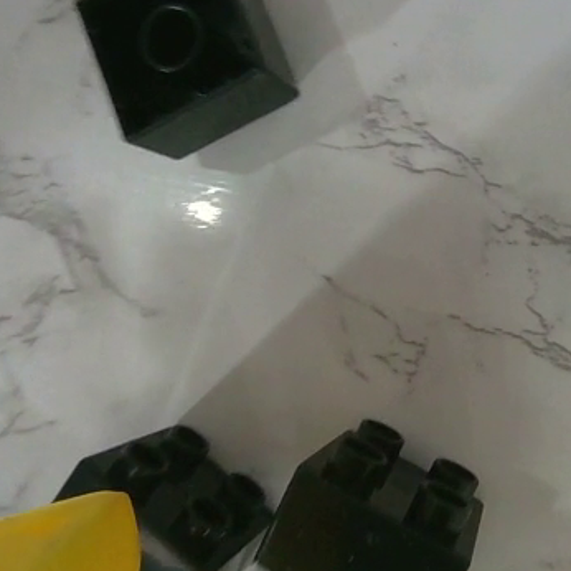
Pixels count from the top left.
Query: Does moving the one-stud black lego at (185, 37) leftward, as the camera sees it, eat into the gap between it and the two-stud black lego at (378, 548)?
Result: no
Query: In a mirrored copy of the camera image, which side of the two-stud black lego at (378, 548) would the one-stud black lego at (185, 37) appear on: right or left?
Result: right
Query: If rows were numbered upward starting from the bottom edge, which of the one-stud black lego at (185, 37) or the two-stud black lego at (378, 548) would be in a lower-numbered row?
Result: the two-stud black lego
